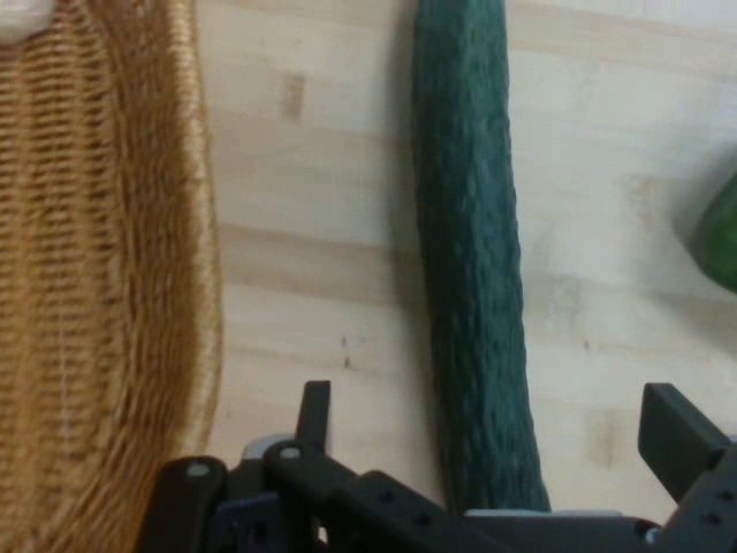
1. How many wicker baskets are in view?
There is one wicker basket.
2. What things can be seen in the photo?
A wicker basket, a cucumber, part of a green object, a pale object, a wooden surface and a black gripper.
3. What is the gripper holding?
Nothing; its jaws are open.
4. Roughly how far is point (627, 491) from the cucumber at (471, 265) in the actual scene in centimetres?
Just about 10.6 cm.
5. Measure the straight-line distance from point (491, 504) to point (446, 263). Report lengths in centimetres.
Around 8.7 cm.
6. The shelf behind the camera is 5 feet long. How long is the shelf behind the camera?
5 feet
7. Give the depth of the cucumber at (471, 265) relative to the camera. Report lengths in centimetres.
That's 25.4 cm.
